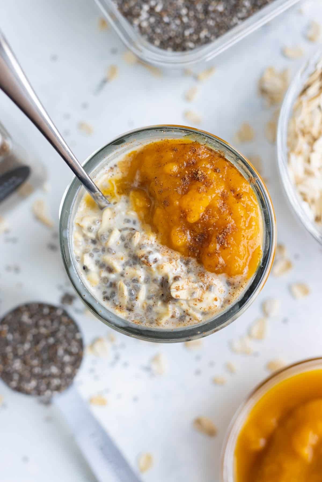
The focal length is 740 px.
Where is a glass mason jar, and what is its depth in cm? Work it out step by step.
Location: (109, 158)
Opposite edges: (117, 139), (216, 330)
Apparent size = sqrt((216 - 117)^2 + (330 - 139)^2) = 215 px
Real size ≈ 8.0 cm
Depth = focal length * real size / apparent size = 740 * 8.0 / 215 = 27.5 cm
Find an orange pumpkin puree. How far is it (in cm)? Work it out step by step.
Location: (194, 204)
Opposite edges: (131, 152), (259, 258)
Apparent size = sqrt((259 - 131)^2 + (258 - 152)^2) = 166 px
Real size ≈ 6.0 cm
Depth = focal length * real size / apparent size = 740 * 6.0 / 166 = 26.7 cm
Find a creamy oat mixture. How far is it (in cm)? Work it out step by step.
Location: (143, 269)
Opposite edges: (74, 222), (213, 315)
Apparent size = sqrt((213 - 74)^2 + (315 - 222)^2) = 167 px
Real size ≈ 6.1 cm
Depth = focal length * real size / apparent size = 740 * 6.1 / 167 = 27.0 cm
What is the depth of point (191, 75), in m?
0.34
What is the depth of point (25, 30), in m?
0.34
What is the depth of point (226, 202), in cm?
26.5
